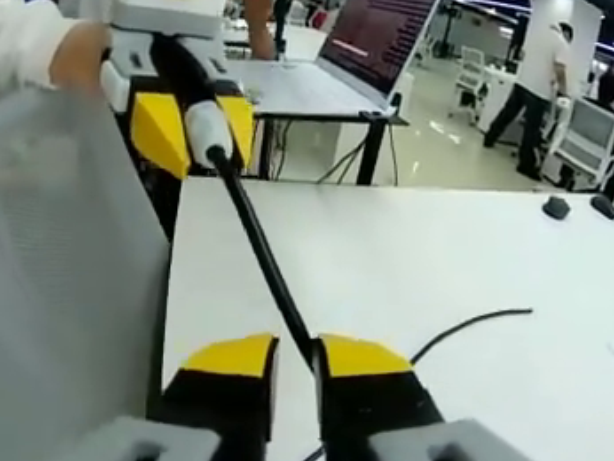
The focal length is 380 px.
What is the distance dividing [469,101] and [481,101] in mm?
290

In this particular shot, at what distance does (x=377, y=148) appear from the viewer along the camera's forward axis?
0.78m

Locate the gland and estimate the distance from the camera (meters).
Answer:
(210,135), 0.164 meters

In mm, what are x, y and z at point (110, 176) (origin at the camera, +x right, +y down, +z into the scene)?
(-203, -50, 347)

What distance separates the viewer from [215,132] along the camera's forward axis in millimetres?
165

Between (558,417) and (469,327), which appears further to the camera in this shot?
(469,327)

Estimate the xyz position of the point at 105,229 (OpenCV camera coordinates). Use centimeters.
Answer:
(-19.4, 0.5, 32.6)

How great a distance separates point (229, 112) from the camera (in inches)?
7.43

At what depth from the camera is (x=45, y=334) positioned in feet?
0.73

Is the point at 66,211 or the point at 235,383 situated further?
the point at 66,211

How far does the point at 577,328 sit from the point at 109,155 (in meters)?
0.64

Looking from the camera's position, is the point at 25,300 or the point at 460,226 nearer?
the point at 25,300

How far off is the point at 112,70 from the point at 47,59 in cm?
12.4

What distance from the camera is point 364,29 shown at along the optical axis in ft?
2.15

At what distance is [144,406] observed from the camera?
29.3 centimetres

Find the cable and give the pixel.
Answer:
(263, 257)

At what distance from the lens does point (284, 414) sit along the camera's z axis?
297mm

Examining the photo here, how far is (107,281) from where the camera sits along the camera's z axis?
0.31 metres

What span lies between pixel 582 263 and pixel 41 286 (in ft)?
2.62
